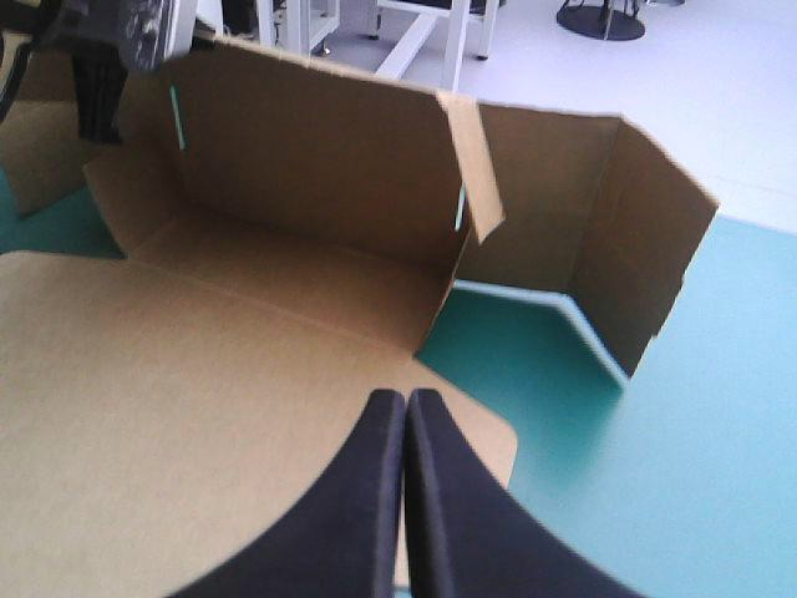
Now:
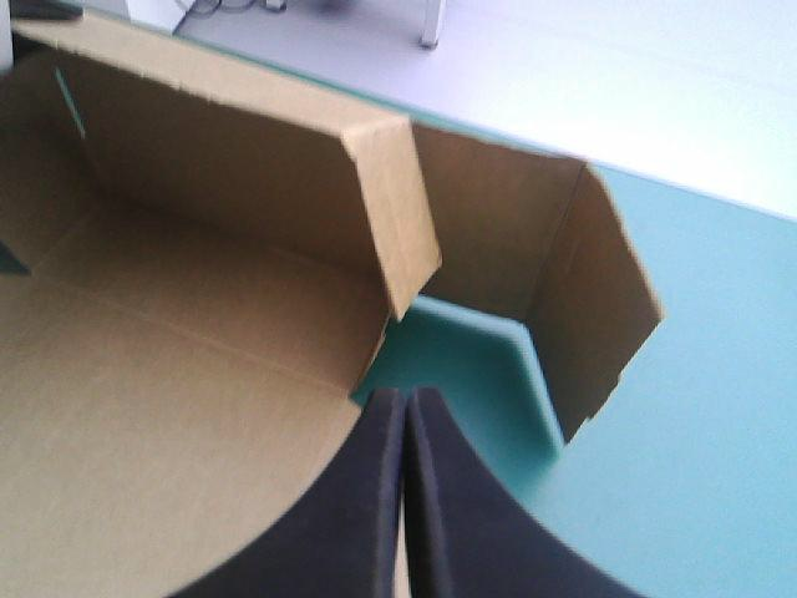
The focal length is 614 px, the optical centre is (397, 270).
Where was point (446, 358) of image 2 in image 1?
[498, 330]
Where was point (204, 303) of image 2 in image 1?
[279, 284]
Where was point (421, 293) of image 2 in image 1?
[471, 278]
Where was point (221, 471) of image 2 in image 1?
[301, 410]
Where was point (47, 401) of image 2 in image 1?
[145, 353]
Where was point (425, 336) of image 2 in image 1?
[477, 314]
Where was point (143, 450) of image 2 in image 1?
[231, 392]
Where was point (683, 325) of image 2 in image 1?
[712, 310]
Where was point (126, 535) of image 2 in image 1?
[219, 456]
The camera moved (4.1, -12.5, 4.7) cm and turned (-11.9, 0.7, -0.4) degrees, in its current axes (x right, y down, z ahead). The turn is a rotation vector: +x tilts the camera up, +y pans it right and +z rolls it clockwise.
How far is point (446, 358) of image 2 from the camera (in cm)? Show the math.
Same point in image 1: (498, 330)
Lens distortion: small
Without the rotation = (498, 330) rotated by (11.9, -0.7, 0.4) degrees = (490, 203)
Disparity in y = 203 - 358 = -155 px
Pixels from centre = 203 - 270 = -67 px
Depth = (focal length × move down - pixels from centre × move ahead) / disparity = (614 × (-12.5) - (-67) × 4.7) / (-155) = (-7675 - (-314.9)) / (-155) = -7360.1 / (-155) = 47.5 cm
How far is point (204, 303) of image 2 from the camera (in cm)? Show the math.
Same point in image 1: (279, 284)
Lens distortion: small
Without the rotation = (279, 284) rotated by (11.9, -0.7, 0.4) degrees = (269, 154)
Disparity in y = 154 - 303 = -149 px
Pixels from centre = 154 - 270 = -116 px
Depth = (focal length × move down - pixels from centre × move ahead) / disparity = (614 × (-12.5) - (-116) × 4.7) / (-149) = (-7675 - (-545.2)) / (-149) = -7129.8 / (-149) = 47.9 cm
